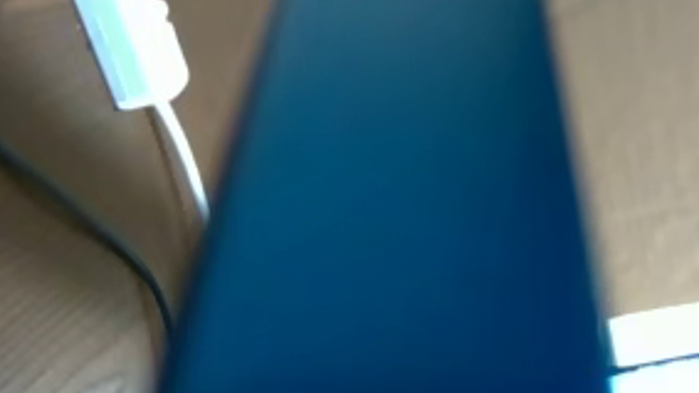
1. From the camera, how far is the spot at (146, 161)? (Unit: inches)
19.0
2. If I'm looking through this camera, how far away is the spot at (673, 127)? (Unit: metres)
0.807
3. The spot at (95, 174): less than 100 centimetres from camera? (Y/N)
Y
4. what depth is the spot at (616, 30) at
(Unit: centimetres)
79.2
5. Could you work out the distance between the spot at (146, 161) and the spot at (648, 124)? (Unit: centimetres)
54.1
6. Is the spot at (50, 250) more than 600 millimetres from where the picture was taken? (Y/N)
N
